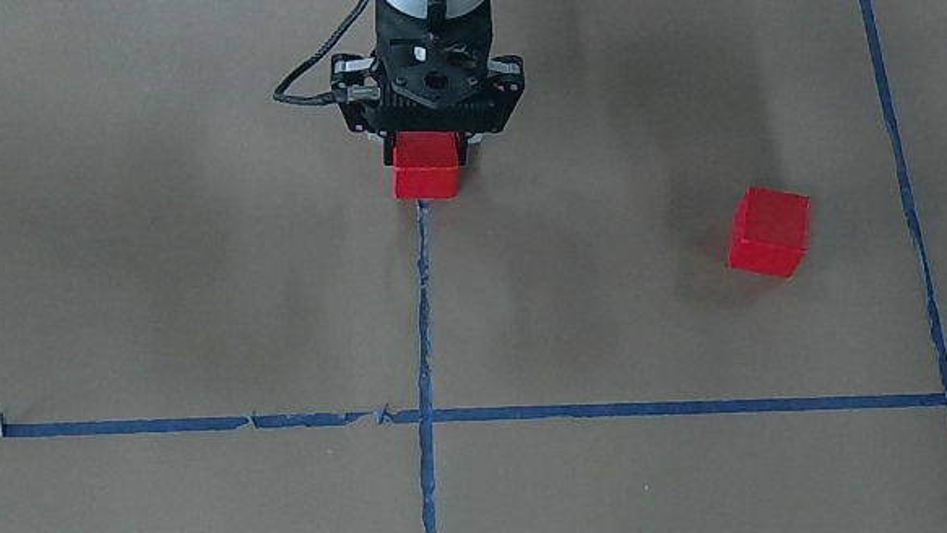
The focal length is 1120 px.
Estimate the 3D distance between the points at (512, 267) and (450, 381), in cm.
10.7
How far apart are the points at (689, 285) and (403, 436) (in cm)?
25.5
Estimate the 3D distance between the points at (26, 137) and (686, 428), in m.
0.581
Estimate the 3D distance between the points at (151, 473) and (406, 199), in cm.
28.5
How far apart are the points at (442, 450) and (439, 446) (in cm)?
0.4
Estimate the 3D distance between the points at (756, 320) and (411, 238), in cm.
27.9
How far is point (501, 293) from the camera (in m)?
0.881
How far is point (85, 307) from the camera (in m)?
0.857
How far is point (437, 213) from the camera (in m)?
0.907
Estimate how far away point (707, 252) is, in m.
0.901
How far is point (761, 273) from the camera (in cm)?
88.6
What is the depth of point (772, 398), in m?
0.853
